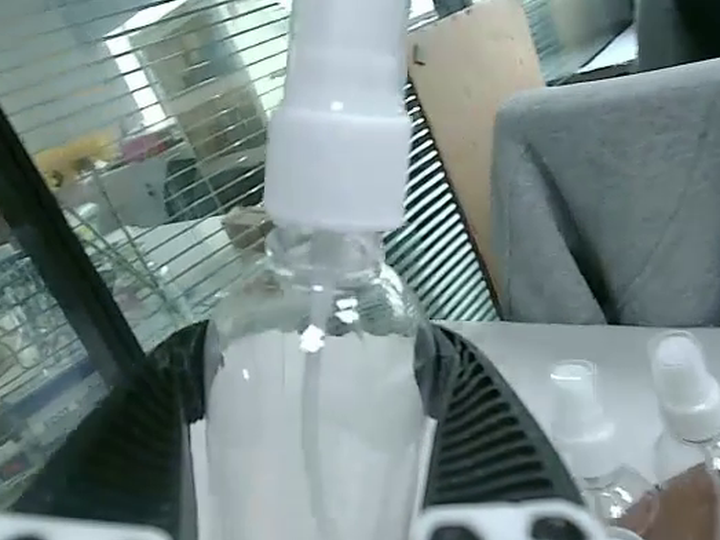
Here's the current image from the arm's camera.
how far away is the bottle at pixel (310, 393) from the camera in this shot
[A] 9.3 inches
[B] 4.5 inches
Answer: [B]
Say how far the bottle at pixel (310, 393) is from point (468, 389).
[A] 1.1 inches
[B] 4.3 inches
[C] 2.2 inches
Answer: [A]
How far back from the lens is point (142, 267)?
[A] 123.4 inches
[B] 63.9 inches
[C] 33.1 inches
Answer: [C]
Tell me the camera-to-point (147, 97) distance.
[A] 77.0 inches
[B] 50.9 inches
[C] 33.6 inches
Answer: [C]
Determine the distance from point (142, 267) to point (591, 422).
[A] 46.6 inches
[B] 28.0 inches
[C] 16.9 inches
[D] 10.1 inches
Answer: [B]
